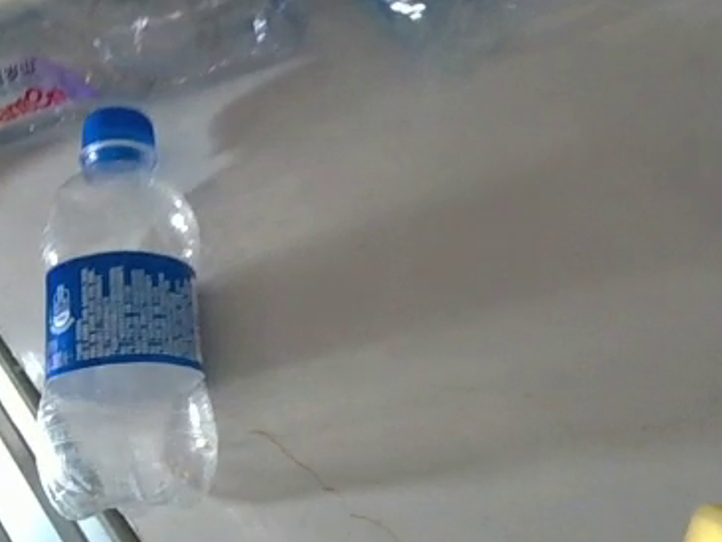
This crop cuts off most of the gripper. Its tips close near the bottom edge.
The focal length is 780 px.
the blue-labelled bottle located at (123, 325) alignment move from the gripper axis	Left 5.8 cm / down 6.7 cm
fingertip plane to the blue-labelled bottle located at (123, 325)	15.9 cm
